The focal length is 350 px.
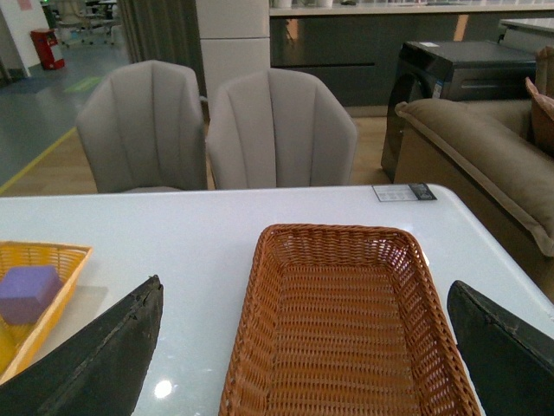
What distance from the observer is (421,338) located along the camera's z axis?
44.4 cm

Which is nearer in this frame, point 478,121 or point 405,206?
point 405,206

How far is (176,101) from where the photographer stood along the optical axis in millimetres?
1114

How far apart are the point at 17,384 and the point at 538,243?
42.74 inches

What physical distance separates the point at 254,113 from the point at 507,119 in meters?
1.11

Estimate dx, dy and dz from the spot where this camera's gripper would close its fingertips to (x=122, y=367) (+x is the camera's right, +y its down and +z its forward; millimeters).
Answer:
(-43, 13, -22)

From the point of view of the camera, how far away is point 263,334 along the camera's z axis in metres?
0.45

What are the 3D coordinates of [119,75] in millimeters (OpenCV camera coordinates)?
(-523, -450, 1130)

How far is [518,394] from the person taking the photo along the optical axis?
0.07 m

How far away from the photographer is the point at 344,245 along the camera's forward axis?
584 mm

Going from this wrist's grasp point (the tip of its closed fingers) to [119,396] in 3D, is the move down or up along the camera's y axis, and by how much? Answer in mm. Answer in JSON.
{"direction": "down", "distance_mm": 20}

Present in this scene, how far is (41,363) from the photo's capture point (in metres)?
0.07

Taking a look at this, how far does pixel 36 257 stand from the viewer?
0.55 m

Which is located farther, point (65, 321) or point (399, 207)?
point (399, 207)

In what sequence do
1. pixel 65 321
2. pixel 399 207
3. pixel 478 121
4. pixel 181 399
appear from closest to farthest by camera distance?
1. pixel 181 399
2. pixel 65 321
3. pixel 399 207
4. pixel 478 121

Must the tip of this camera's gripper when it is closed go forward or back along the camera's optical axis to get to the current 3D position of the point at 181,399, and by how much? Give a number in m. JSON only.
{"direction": "forward", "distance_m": 0.306}

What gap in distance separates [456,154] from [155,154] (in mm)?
1085

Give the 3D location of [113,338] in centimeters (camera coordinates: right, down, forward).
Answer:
(-3.5, 2.7, 7.4)

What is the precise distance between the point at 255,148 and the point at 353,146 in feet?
0.94

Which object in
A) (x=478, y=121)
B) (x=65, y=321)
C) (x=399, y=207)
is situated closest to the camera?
(x=65, y=321)

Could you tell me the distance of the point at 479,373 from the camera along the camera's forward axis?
3.30 inches

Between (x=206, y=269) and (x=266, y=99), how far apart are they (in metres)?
0.60

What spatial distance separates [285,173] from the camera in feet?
3.55

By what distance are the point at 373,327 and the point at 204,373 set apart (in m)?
0.24

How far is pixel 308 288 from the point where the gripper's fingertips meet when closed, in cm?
46.2

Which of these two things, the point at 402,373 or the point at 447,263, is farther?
the point at 447,263

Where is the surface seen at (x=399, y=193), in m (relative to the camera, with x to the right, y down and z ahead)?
(0.295, -0.045, 0.832)
